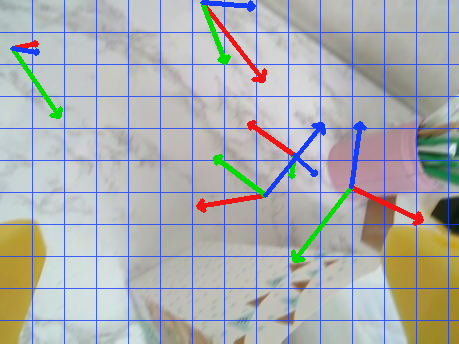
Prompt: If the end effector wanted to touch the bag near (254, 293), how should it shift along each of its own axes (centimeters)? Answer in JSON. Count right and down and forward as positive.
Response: {"right_cm": 2.7, "down_cm": 12.5, "forward_cm": 7.4}

